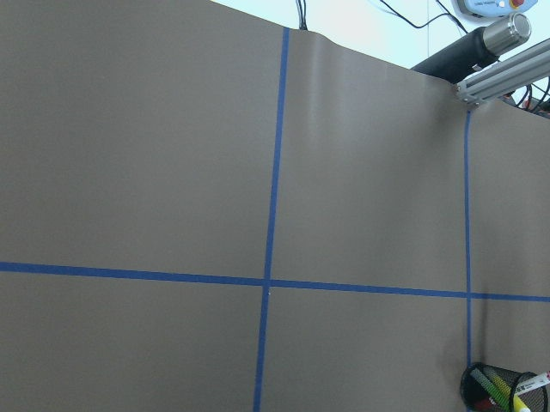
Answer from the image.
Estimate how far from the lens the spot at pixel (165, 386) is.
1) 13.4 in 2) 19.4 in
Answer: 2
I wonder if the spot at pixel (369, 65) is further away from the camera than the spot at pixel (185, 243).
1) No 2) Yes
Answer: 2
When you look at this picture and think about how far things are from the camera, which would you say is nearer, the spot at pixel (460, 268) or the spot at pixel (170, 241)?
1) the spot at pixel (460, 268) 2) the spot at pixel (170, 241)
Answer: 2
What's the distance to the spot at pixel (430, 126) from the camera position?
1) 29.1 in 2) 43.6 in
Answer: 1
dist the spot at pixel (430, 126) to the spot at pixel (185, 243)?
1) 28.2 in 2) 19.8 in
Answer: 2
